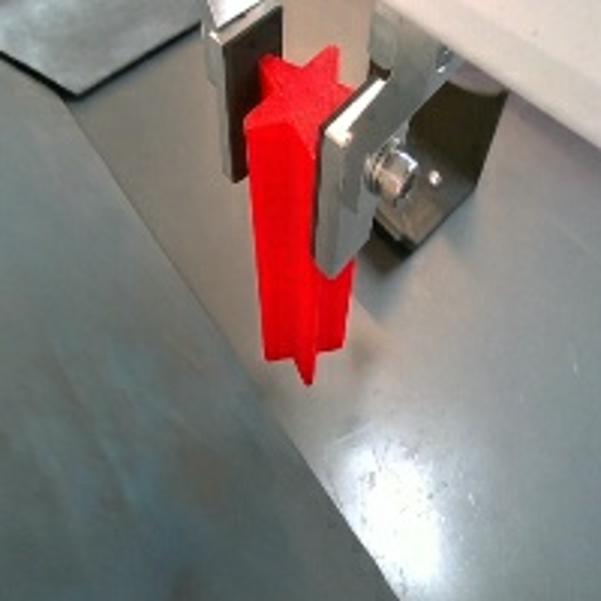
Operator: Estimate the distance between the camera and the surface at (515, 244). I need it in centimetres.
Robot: 36.4 cm
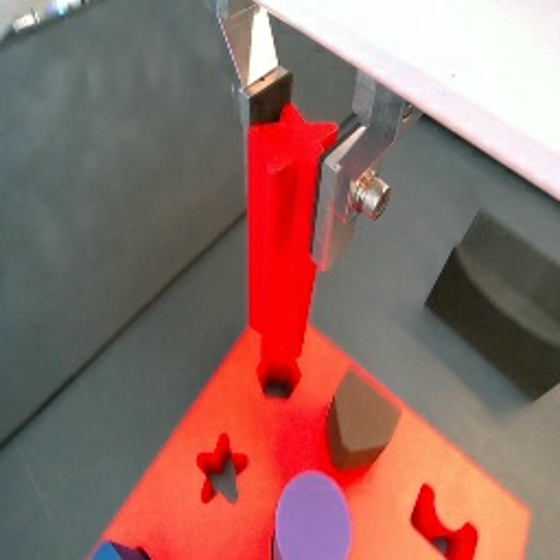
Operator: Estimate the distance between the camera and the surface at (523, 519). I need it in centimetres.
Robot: 23.5 cm
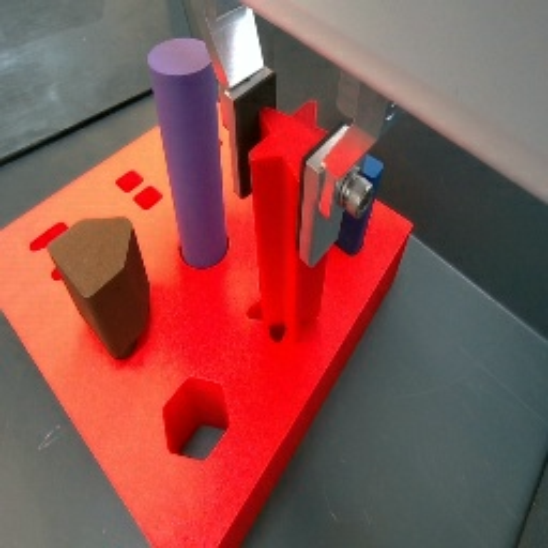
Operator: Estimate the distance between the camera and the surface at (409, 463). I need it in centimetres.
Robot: 21.5 cm
